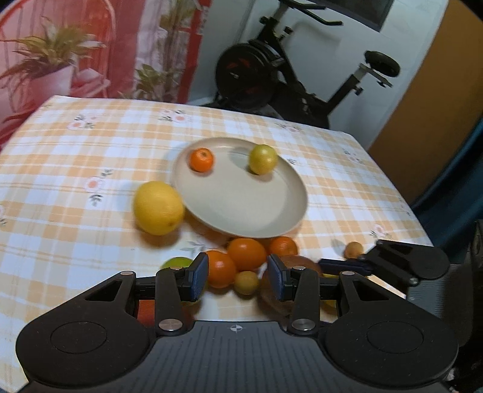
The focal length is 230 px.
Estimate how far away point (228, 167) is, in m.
0.35
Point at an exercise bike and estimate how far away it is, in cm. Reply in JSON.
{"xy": [249, 85], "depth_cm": 127.9}
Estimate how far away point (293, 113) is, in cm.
123.2
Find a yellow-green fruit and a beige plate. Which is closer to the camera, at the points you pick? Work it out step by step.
Yellow-green fruit: at (158, 208), depth ≈ 21.5 cm
Beige plate: at (238, 202), depth ≈ 30.9 cm
Compare the depths: 21.5 < 30.9
Closer: yellow-green fruit
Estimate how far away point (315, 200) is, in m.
0.36
